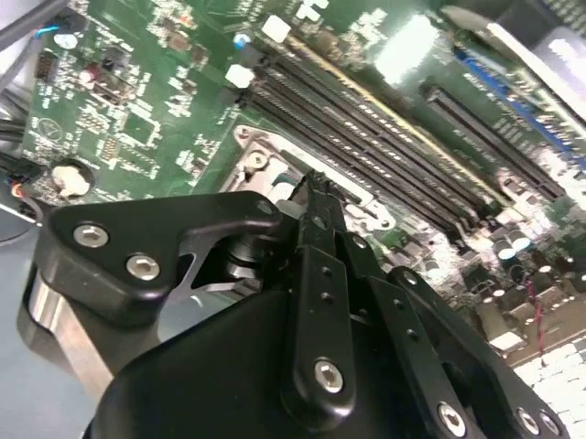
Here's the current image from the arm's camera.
**Question:** Estimate the camera's range to point [519, 130]. I need it in inches.
**Answer:** 7 in

**Question:** Next, the distance between point [347, 24] and point [32, 99]. I need it in inches.
**Answer:** 6 in

**Question:** So which is further, point [146, 286] or point [108, 47]?
**Answer:** Point [108, 47]

**Question:** Compare point [347, 24] with point [261, 314]: which one is closer to the camera?
**Answer:** Point [261, 314]

**Question:** does the camera sit more than 8 in from point [338, 224]
**Answer:** No

**Question:** Find the distance between point [32, 99] and the camera. I need it in inches.
**Answer:** 7 in

